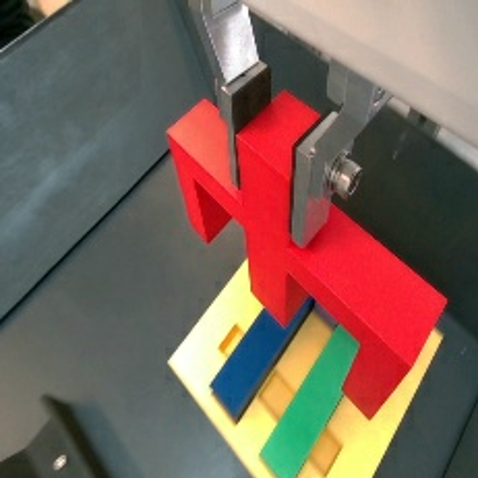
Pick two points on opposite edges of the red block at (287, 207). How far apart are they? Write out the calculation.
True span ≈ 15.6 cm
Edge pixels: (197, 107), (419, 353)
Span in pixels = √((419 − 197)² + (353 − 107)²) = 331 px
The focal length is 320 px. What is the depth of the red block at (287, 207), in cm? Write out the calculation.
Depth = focal length × true span ÷ span in pixels = 320 × 15.6 ÷ 331 = 15.1 cm
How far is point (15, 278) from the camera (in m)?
0.46
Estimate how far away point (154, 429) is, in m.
0.41
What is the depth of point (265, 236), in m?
0.16
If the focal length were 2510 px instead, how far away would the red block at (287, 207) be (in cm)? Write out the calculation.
Depth = focal length × true span ÷ span in pixels = 2510 × 15.6 ÷ 331 = 118.3 cm
